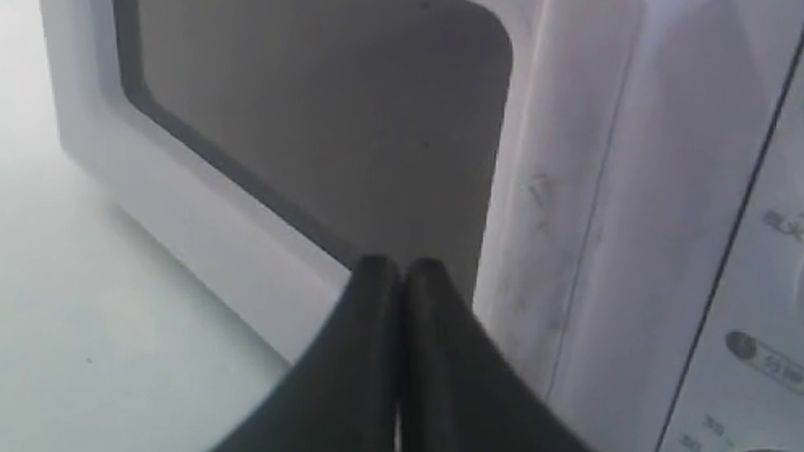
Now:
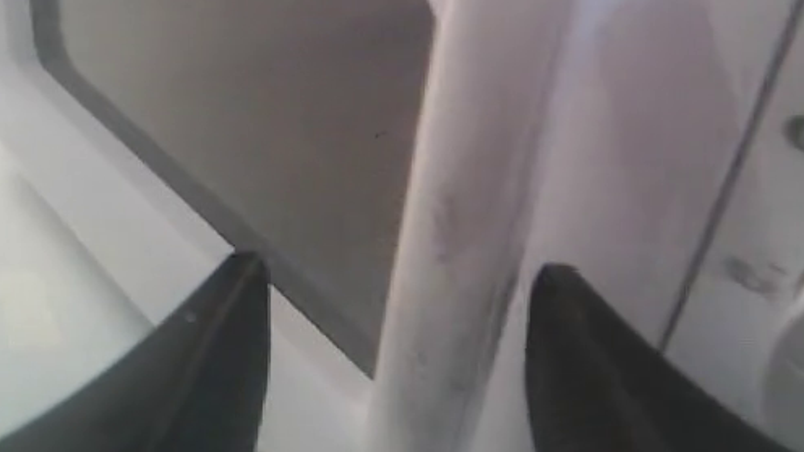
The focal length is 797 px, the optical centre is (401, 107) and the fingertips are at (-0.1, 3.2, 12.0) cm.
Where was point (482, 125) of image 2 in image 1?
[571, 123]
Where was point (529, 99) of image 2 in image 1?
[608, 103]
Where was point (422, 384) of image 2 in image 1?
[525, 328]
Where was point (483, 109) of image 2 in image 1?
[571, 111]
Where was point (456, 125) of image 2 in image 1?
[549, 125]
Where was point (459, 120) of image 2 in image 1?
[552, 121]
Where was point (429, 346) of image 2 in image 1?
[531, 296]
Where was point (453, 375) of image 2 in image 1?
[551, 316]
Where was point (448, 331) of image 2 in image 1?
[547, 281]
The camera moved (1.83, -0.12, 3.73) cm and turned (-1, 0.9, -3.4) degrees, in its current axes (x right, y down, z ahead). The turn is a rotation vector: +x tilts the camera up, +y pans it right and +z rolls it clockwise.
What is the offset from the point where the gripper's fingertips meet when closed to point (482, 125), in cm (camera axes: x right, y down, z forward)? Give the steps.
Match in image 1: (571, 123)
Lens distortion: small
Without the rotation = (571, 123) rotated by (1, -0.9, 3.4) degrees = (557, 119)
Disparity in x = 557 - 482 = 75 px
Pixels from centre = 557 - 401 = 156 px
Depth = (focal length * move right - pixels from centre * move ahead) / disparity = (797 * 1.83 - 156 * 3.73) / 75 = (1458.51 - 581.88) / 75 = 876.63 / 75 = 11.7 cm
Right of the camera = (x - centre x) * depth / focal length = (482 - 401) * 11.7 / 797 = 1.2 cm
Down from the camera = (y - centre y) * depth / focal length = (125 - 107) * 11.7 / 797 = 0.3 cm
From the fingertips = (right, down, depth) - fingertips = (1.2, 0.3, 11.7) - (-0.1, 3.2, 12.0) = (1.3, -2.9, -0.3) cm
Between the fingers? no
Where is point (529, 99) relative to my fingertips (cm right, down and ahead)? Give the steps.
Match in image 1: (608, 103)
Lens distortion: small
Without the rotation = (608, 103) rotated by (1, -0.9, 3.4) degrees = (595, 101)
Disparity in x = 595 - 529 = 66 px
Pixels from centre = 595 - 401 = 194 px
Depth = (focal length * move right - pixels from centre * move ahead) / disparity = (797 * 1.83 - 194 * 3.73) / 66 = (1458.51 - 723.62) / 66 = 734.89 / 66 = 11.1 cm
Right of the camera = (x - centre x) * depth / focal length = (529 - 401) * 11.1 / 797 = 1.8 cm
Down from the camera = (y - centre y) * depth / focal length = (99 - 107) * 11.1 / 797 = -0.1 cm
From the fingertips = (right, down, depth) - fingertips = (1.8, -0.1, 11.1) - (-0.1, 3.2, 12.0) = (1.9, -3.3, -0.9) cm
Between the fingers? no
